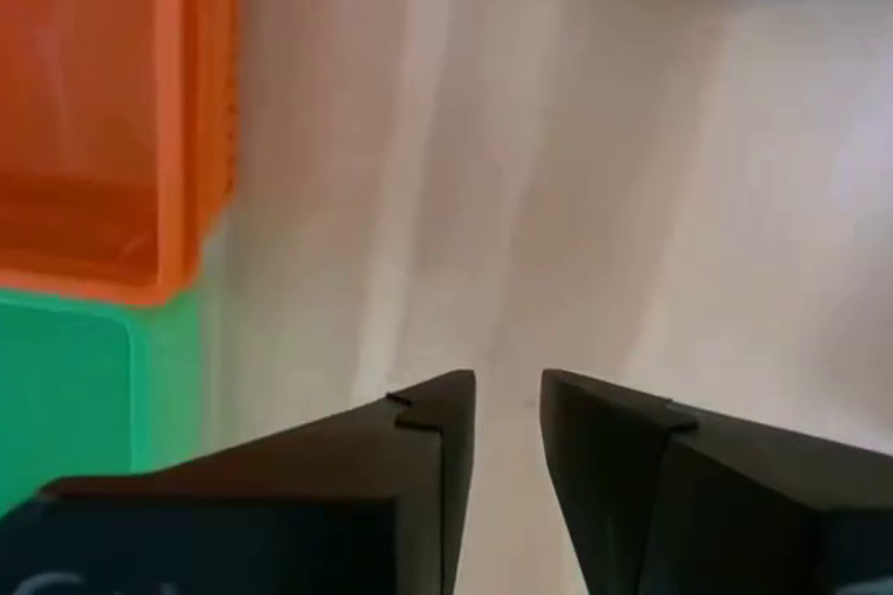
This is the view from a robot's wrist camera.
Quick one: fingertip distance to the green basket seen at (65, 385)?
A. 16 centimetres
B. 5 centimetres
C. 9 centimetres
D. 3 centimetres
A
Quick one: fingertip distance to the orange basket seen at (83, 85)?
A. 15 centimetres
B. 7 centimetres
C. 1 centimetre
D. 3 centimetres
A
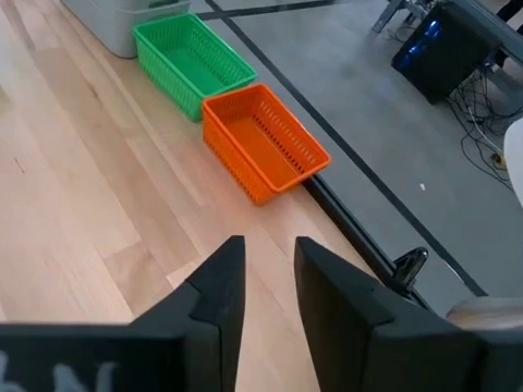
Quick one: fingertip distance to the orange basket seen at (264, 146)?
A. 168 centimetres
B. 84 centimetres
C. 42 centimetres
C
